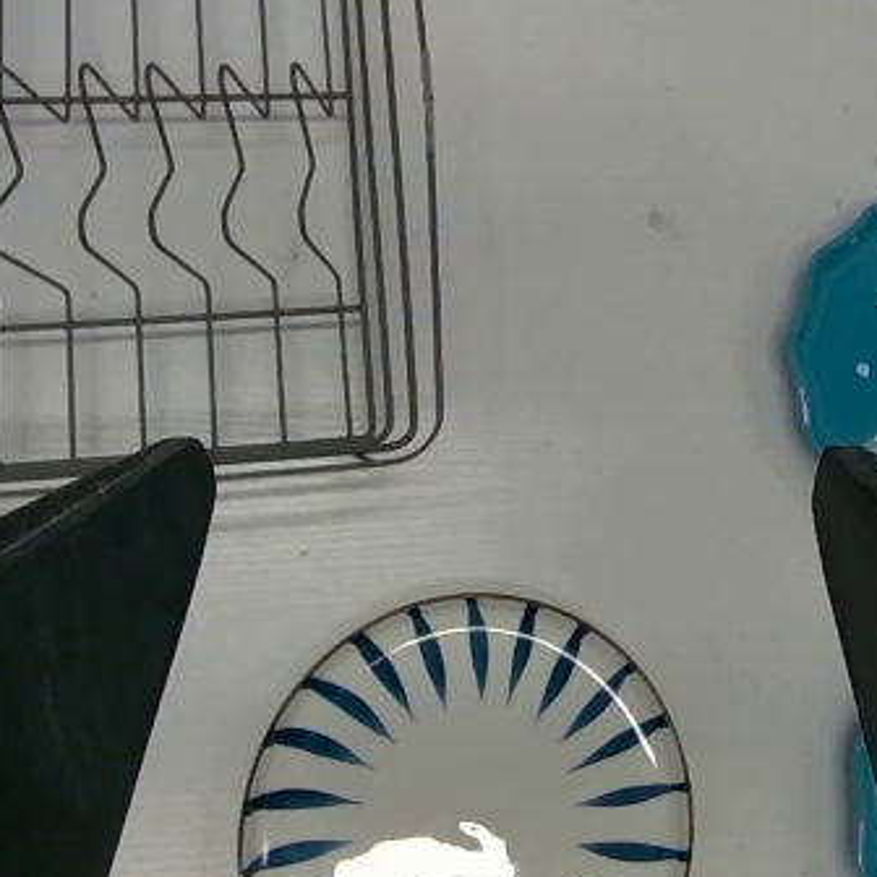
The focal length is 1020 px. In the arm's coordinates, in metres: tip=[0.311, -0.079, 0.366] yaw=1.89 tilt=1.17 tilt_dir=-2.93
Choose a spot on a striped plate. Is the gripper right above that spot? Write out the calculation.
Striped plate: pixel (471, 784)
Where the gripper would land: (362, 578)
Gap right in the picture ≈ 0.054 m
Gap up in the picture ≈ -0.093 m
Picture right, in the arm's axes = (cos(yaw), sin(yaw)) = (cos(1.89), sin(1.89)) = (-0.314, 0.949)
Picture up, in the arm's axes = (-sin(yaw), cos(yaw)) = (-0.949, -0.314)
Move = gap right * picture right + gap up * picture up = 0.054 * (-0.314, 0.949) + (-0.093) * (-0.949, -0.314) = (0.071, 0.080) m
Target = tip + move = (0.311, -0.079) + (0.071, 0.080) = (0.382, 0.001) m
Distance to move = sqrt(0.071^2 + 0.080^2) = 0.107 m
Lined up (within 0.02 m)? 0.107 >= 0.02, so no
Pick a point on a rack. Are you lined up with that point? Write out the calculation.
Rack: pixel (95, 147)
Where the gripper would land: (362, 578)
Gap right in the picture ≈ -0.138 m
Gap up in the picture ≈ 0.200 m
Picture right, in the arm's axes = (cos(yaw), sin(yaw)) = (cos(1.89), sin(1.89)) = (-0.314, 0.949)
Picture up, in the arm's axes = (-sin(yaw), cos(yaw)) = (-0.949, -0.314)
Move = gap right * picture right + gap up * picture up = -0.138 * (-0.314, 0.949) + 0.200 * (-0.949, -0.314) = (-0.146, -0.194) m
Target = tip + move = (0.311, -0.079) + (-0.146, -0.194) = (0.165, -0.273) m
Distance to move = sqrt((-0.146)^2 + (-0.194)^2) = 0.243 m
Lined up (within 0.02 m)? 0.243 >= 0.02, so no
